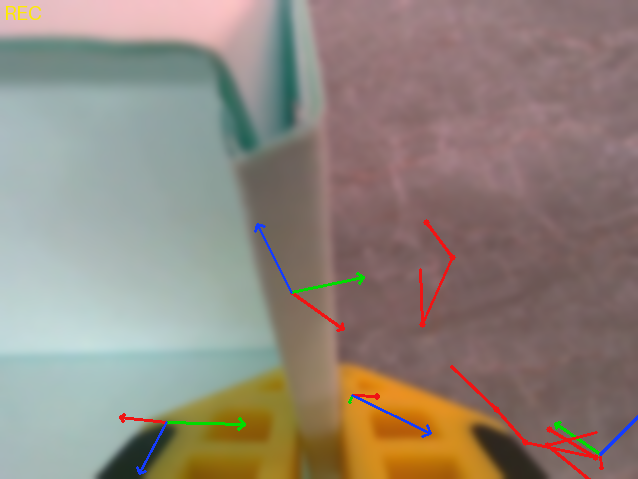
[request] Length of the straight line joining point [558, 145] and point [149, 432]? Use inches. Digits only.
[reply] 10.0
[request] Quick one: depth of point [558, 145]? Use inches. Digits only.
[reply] 9.1
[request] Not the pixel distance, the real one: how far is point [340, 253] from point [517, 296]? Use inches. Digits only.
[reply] 3.7
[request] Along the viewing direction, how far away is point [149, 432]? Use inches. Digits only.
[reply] 2.4
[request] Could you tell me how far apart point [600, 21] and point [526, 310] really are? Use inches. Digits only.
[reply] 8.4
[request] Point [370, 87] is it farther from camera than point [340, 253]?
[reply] yes
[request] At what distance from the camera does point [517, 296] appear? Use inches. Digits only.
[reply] 7.8
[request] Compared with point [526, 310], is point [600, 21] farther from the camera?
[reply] yes
